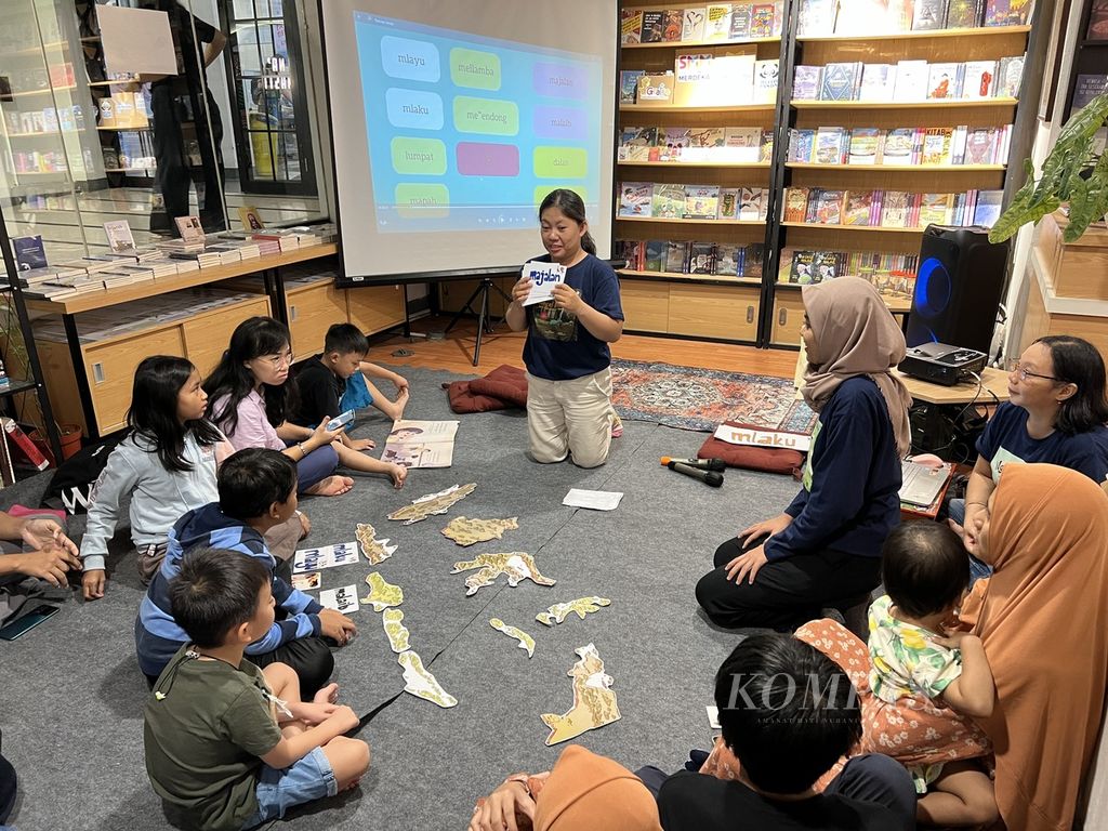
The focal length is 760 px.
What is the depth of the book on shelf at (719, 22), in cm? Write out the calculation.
Endpoints: (719, 3), (715, 42)
Real size ≈ 25.0 cm
Size in the image = √((719 − 715)² + (42 − 3)²) = 39 px
Depth = focal length × real size / size in the image = 760 × 25.0 / 39 = 487.2 cm
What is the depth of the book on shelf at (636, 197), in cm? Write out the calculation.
Endpoints: (618, 199), (653, 199)
Real size ≈ 25.2 cm
Size in the image = 653 − 618 = 35 px
Depth = focal length × real size / size in the image = 760 × 25.2 / 35 = 547.2 cm
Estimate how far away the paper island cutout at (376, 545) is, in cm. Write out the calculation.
Endpoints: (356, 524), (394, 553)
Real size ≈ 17.2 cm
Size in the image = √((394 − 356)² + (553 − 524)²) = 48 px
Depth = focal length × real size / size in the image = 760 × 17.2 / 48 = 272.3 cm
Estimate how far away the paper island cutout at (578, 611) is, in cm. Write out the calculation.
Endpoints: (535, 620), (611, 602)
Real size ≈ 24.4 cm
Size in the image = √((611 − 535)² + (620 − 602)²) = 78 px
Depth = focal length × real size / size in the image = 760 × 24.4 / 78 = 237.7 cm
